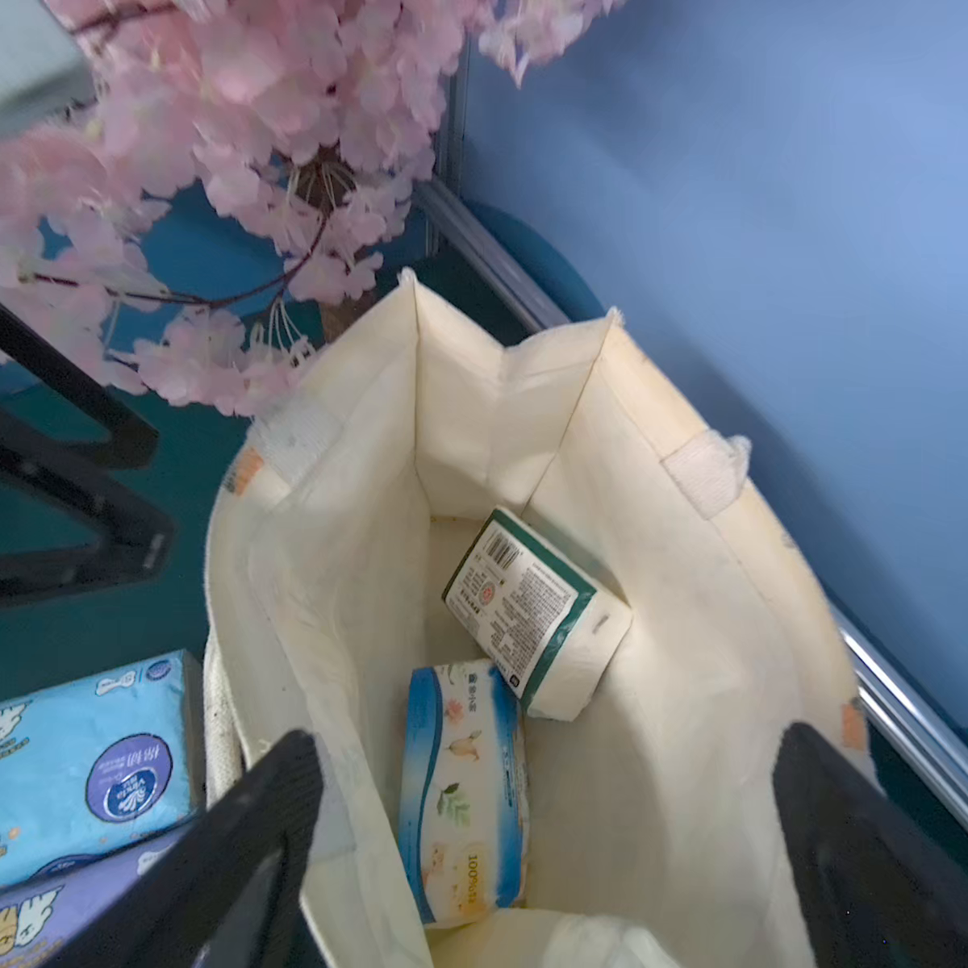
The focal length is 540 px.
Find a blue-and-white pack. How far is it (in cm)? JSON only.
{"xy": [68, 768], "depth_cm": 34.4}
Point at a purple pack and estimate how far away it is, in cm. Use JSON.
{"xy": [10, 932], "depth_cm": 30.3}
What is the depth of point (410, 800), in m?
0.333
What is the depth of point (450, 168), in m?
0.718
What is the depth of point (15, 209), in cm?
22.5
